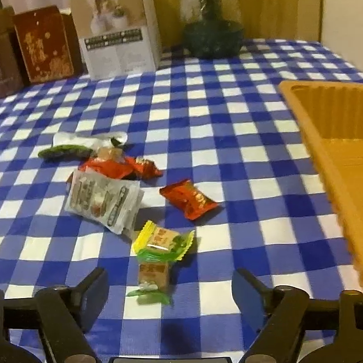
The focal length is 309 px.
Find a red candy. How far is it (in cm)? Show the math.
Position in the image: (188, 199)
Opposite edges: (178, 209), (198, 188)
Size in the image = sqrt((198 - 178)^2 + (209 - 188)^2) = 29 px
True size: about 2.5 cm
Distance = focal length * true size / size in the image = 309 * 2.5 / 29 = 26.6 cm
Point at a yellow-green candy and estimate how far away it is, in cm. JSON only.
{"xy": [162, 240], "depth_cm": 24.0}
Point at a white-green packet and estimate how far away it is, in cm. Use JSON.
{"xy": [80, 146], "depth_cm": 34.9}
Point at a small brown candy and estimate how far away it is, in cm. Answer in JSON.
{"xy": [153, 277], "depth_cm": 21.6}
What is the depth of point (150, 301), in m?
0.215
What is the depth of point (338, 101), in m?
0.303
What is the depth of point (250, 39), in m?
0.631
